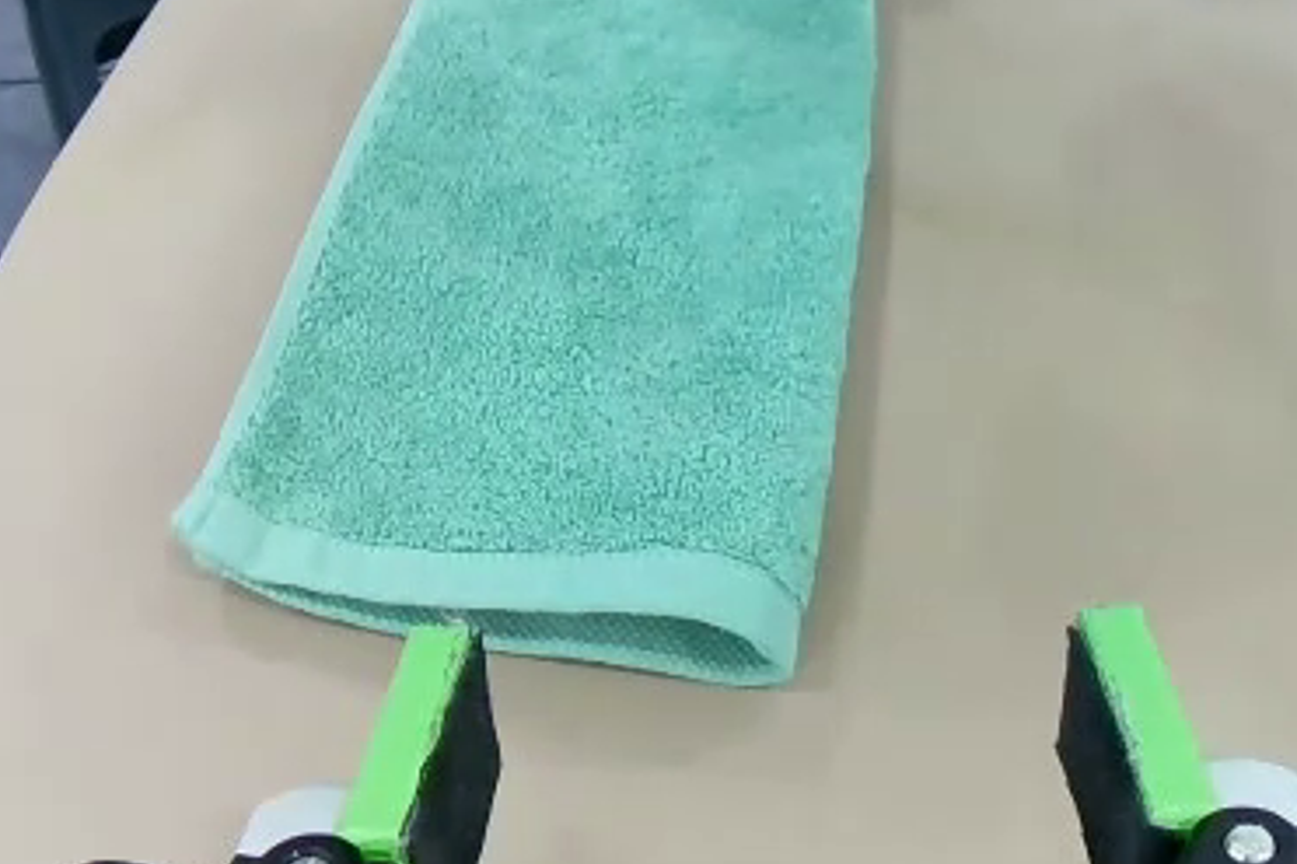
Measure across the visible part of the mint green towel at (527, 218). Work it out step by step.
Actual size ≈ 17.4 cm
Edge pixels: (329, 186), (850, 270)
Size in pixels = √((850 − 329)² + (270 − 186)²) = 528 px
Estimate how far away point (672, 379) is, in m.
0.365
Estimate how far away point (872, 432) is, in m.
0.360
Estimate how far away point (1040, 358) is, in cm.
37.9
